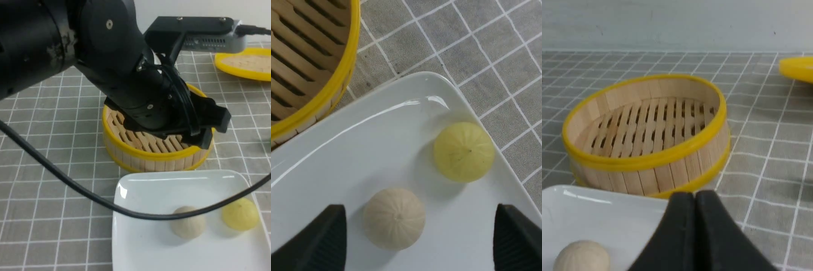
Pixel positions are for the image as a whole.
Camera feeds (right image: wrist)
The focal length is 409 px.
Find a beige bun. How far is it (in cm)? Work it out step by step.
Pixel: (581, 256)
Endpoints: (558, 255), (609, 255)
Size in the image = 609 - 558 = 51 px
Actual size ~ 4.6 cm
Depth = focal length * actual size / size in the image = 409 * 4.6 / 51 = 36.9 cm
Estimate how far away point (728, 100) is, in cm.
67.1
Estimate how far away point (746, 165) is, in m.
0.52
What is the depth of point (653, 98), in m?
0.64
